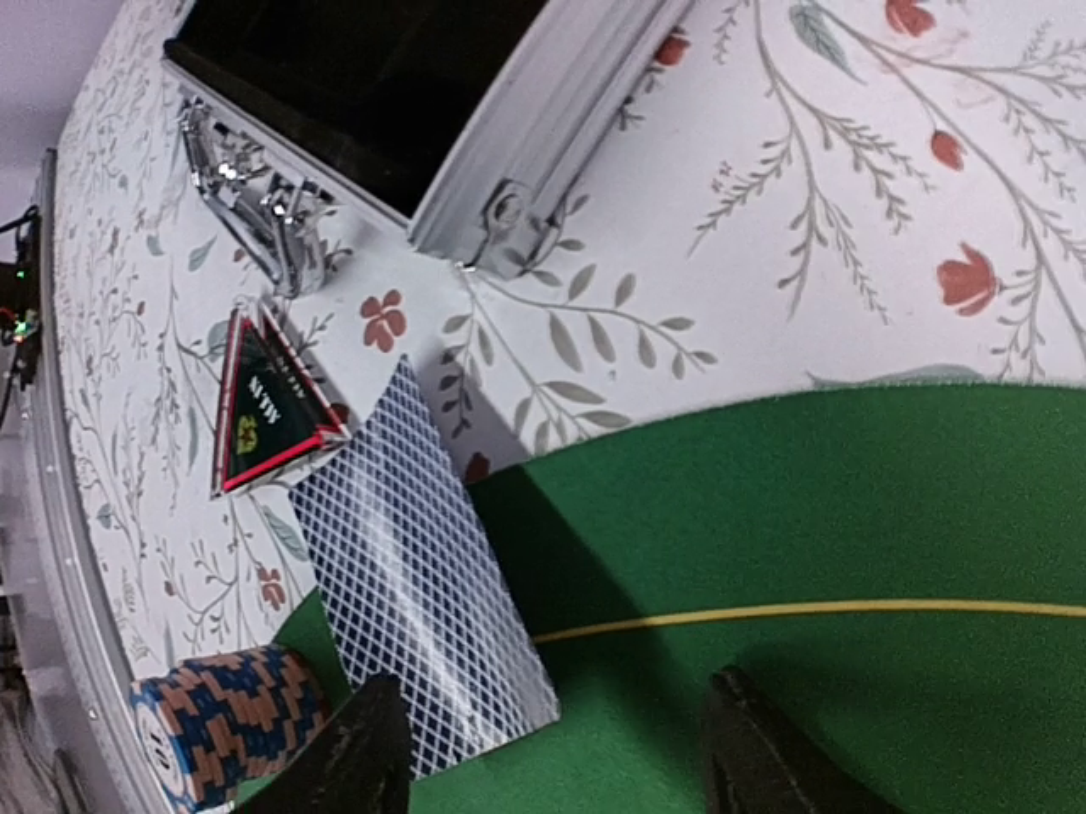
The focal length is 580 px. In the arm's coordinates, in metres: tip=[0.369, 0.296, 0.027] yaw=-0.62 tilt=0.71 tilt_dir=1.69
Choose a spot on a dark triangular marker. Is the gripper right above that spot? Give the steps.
Dark triangular marker: pixel (277, 419)
Spot straight below the gripper: (594, 668)
Error right in the image ≈ -0.097 m
Error up in the image ≈ 0.053 m
Image right, in the arm's axes = (cos(yaw), sin(yaw)) = (cos(-0.62), sin(-0.62)) = (0.814, -0.581)
Image up, in the arm's axes = (-sin(yaw), cos(yaw)) = (0.581, 0.814)
Move = error right * image right + error up * image up = -0.097 * (0.814, -0.581) + 0.053 * (0.581, 0.814) = (-0.048, 0.099) m
New position = tip + move = (0.369, 0.296) + (-0.048, 0.099) = (0.321, 0.395) m
Length of the move = sqrt((-0.048)^2 + 0.099^2) = 0.110 m
Lined up (within 0.02 m)? 0.110 >= 0.02, so no
